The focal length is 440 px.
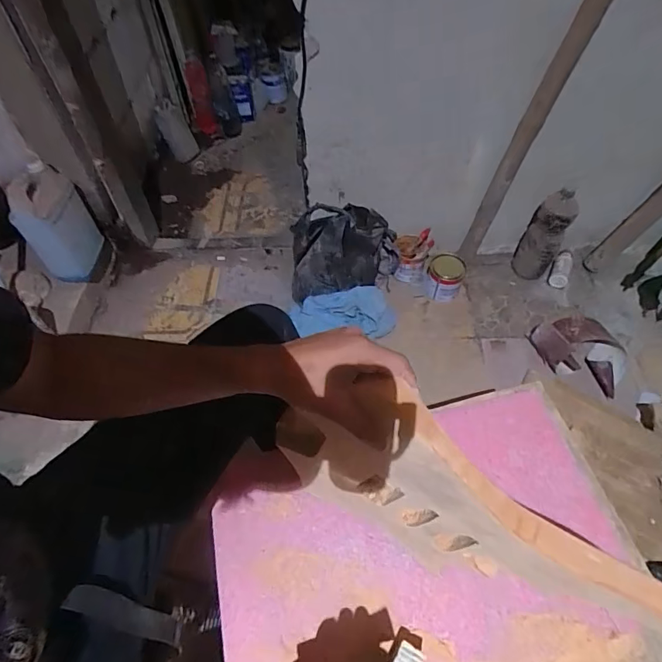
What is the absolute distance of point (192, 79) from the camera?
181.2 cm

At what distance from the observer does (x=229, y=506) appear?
0.633 meters

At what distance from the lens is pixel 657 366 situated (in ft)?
4.053

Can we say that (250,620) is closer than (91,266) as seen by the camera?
Yes

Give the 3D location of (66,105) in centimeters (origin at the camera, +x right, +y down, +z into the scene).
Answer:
(-64.7, -55.3, 107.9)

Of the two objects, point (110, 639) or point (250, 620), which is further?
point (250, 620)

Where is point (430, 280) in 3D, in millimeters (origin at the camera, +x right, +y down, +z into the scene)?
(302, -154, 1344)

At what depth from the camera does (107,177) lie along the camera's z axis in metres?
1.240

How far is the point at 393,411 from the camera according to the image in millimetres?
379

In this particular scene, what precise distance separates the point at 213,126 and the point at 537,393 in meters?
1.718

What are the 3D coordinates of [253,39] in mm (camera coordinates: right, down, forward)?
(-336, -1269, 1930)

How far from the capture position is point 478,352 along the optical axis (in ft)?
4.210

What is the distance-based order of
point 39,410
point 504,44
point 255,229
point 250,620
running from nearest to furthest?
1. point 39,410
2. point 250,620
3. point 504,44
4. point 255,229

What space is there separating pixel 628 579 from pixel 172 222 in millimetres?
1639

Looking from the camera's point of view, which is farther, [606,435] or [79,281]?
[79,281]

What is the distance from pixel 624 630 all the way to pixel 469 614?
0.194 metres

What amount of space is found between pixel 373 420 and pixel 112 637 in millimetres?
335

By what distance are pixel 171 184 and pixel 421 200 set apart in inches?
37.21

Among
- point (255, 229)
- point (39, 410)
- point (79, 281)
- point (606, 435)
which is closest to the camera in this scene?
point (39, 410)

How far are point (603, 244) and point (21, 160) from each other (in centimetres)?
169.5

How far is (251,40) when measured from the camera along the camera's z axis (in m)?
1.945

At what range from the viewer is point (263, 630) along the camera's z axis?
0.548 metres

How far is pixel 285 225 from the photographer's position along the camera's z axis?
1585 millimetres
